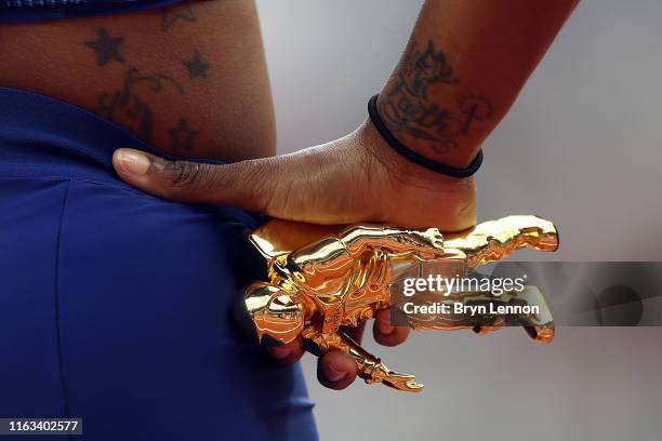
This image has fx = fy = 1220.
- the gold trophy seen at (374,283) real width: 7.9 centimeters.
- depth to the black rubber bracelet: 59.4 centimeters.
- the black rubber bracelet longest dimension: 5.8 centimeters.
